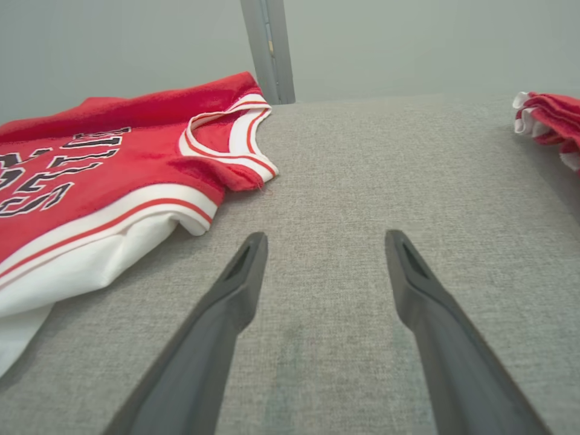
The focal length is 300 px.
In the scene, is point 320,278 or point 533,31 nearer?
point 320,278

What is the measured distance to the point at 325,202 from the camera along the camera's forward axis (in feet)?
0.652

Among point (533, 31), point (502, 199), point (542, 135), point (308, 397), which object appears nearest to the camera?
point (308, 397)

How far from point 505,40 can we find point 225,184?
2.184 feet

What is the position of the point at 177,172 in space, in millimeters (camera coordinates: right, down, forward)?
(-68, -27, 187)

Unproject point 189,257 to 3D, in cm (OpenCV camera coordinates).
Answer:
(-5.8, 2.3, 17.9)

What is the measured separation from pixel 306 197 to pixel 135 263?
4.37 inches

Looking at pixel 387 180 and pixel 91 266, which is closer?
pixel 91 266

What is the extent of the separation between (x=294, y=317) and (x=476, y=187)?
0.149m

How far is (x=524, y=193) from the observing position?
7.21 inches

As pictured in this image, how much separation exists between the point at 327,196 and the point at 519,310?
12.4 centimetres

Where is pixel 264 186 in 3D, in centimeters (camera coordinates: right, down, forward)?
(-1.8, -2.2, 21.8)

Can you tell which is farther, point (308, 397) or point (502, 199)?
point (502, 199)

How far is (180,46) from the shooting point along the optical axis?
0.593 metres

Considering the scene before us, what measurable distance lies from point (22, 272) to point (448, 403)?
0.191 meters

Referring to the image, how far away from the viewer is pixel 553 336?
0.121m

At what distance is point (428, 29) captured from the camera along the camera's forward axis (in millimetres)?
544

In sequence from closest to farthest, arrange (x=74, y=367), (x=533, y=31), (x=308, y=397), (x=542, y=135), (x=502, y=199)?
(x=308, y=397), (x=74, y=367), (x=502, y=199), (x=542, y=135), (x=533, y=31)

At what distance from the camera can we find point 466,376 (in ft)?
0.189

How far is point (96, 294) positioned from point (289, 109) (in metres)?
0.256

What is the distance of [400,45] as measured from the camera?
0.567 m

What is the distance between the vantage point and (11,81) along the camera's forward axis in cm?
65.1

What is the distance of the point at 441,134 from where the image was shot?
24.8 cm
